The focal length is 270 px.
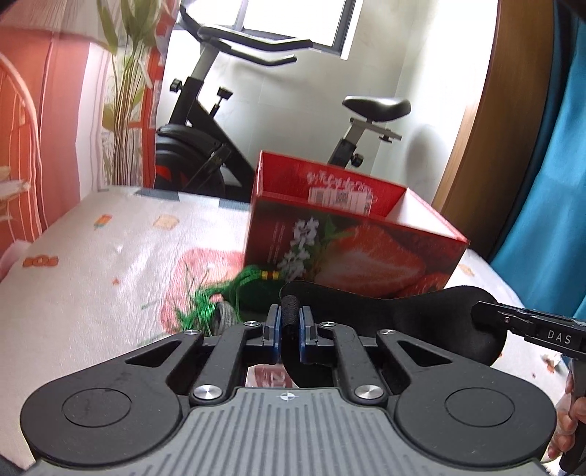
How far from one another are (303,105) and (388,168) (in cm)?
46.8

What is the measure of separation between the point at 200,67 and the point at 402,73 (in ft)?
2.923

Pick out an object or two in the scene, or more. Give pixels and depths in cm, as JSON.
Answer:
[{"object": "white printed cover", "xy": [91, 278], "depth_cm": 28.1}, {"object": "open red strawberry box", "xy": [351, 238], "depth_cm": 31.8}, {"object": "exercise bike", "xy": [205, 146], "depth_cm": 86.8}, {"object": "grey knitted cloth", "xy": [227, 314], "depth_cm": 25.6}, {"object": "green tasselled pouch", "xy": [253, 289], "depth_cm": 27.5}]

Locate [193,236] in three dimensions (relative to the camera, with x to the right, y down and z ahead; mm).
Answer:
(-154, -16, 423)

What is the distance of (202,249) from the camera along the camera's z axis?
1.315 ft

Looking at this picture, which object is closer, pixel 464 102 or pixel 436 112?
pixel 464 102

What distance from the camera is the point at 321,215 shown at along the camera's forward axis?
0.301 meters

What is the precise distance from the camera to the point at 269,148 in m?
1.185

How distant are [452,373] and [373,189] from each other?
50.3 cm

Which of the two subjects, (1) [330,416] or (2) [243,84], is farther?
(2) [243,84]

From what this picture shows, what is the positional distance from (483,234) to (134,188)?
1.049 metres

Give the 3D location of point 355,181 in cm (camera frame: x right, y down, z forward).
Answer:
(12.9, -12.8, 51.3)

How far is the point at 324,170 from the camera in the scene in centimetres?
50.0

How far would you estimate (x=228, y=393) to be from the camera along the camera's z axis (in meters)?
0.060

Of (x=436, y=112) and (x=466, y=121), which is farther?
(x=436, y=112)

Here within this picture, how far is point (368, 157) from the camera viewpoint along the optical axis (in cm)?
124.4

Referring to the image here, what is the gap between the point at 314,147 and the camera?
119.8 centimetres

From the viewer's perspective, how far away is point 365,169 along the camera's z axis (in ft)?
4.185
